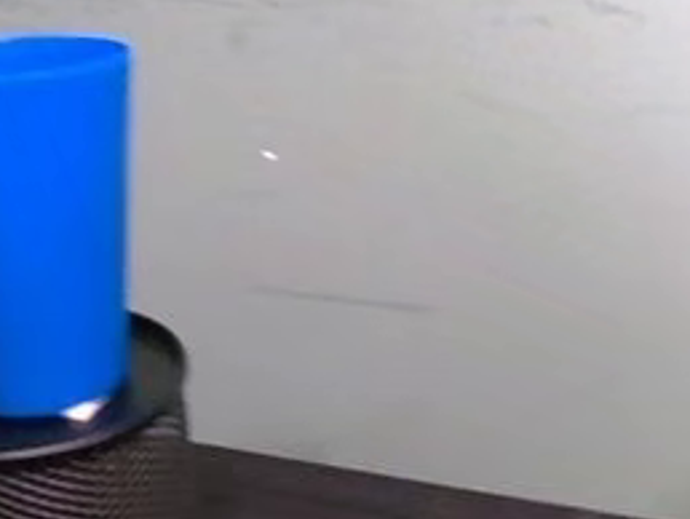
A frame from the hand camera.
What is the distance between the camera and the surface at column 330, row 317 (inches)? 27 in
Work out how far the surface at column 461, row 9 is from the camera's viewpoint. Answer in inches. 23 in
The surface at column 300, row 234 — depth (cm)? 68 cm
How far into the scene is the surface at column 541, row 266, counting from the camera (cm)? 63 cm
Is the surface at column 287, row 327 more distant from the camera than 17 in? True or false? true
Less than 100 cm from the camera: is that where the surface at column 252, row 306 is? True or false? true
